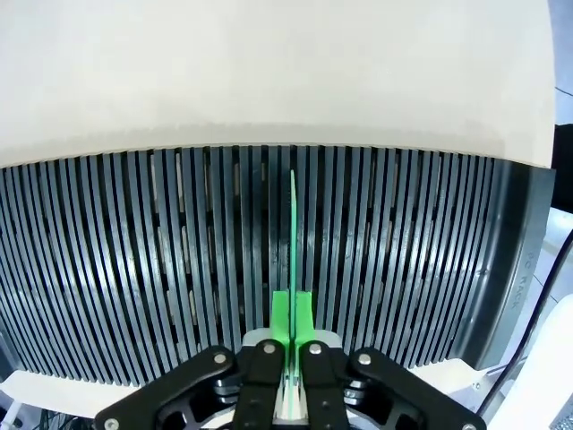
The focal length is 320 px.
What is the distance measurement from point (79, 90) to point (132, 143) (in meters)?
0.054

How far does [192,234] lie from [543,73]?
12.46 inches

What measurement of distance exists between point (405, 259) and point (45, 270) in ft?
0.805

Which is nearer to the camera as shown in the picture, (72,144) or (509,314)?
(72,144)

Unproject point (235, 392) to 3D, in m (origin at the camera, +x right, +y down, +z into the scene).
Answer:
(-0.017, 0.057, 0.097)

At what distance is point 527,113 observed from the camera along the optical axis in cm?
20.4

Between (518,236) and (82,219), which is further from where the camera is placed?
(518,236)

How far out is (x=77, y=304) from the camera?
0.601 feet

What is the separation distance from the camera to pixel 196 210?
7.06 inches

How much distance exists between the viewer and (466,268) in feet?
0.699

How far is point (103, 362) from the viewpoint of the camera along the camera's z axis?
201 mm

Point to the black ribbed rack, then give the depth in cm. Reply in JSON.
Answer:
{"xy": [134, 242], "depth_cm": 18.0}

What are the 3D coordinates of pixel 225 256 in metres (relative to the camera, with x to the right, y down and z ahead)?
(-0.036, 0.020, 0.189)

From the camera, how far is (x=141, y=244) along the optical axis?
177 mm

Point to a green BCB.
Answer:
(293,233)

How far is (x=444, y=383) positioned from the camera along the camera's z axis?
0.945ft

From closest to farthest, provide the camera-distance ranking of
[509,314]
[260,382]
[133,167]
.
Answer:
1. [260,382]
2. [133,167]
3. [509,314]

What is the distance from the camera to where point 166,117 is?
0.583 ft

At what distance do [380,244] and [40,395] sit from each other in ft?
1.200
